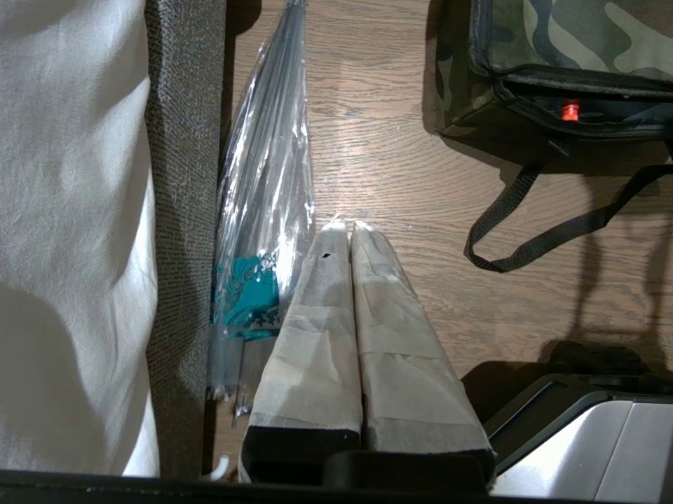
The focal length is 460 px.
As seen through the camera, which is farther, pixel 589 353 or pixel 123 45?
pixel 589 353

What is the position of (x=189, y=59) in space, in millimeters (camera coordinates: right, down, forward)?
(-118, -155, 356)

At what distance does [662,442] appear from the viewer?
1.217ft

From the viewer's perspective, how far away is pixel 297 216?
58.8 cm

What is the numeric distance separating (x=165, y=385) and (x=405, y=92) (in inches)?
19.02

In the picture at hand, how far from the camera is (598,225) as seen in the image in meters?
0.628

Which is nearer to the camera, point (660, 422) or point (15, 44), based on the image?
point (15, 44)

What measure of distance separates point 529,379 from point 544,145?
0.314 metres

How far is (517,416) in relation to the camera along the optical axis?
1.383ft

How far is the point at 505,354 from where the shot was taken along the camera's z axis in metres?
0.630

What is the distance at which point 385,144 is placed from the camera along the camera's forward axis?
2.038 ft

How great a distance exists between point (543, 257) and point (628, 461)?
1.018 ft

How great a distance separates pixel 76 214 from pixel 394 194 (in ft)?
1.542

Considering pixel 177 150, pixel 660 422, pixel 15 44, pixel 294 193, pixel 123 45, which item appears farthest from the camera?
pixel 294 193

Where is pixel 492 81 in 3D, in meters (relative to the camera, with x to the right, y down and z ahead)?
(0.151, -0.167, 0.454)

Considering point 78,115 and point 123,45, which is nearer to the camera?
point 78,115

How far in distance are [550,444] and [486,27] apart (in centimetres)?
37.7

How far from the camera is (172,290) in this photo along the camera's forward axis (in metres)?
0.346

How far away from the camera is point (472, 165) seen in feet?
2.054

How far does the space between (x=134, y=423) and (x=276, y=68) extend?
48.2cm

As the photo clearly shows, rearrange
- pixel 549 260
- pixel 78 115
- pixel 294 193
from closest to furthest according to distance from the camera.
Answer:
pixel 78 115
pixel 294 193
pixel 549 260

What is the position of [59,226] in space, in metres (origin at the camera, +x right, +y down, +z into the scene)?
(-0.121, -0.011, 0.188)

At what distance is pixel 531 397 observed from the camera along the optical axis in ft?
1.401
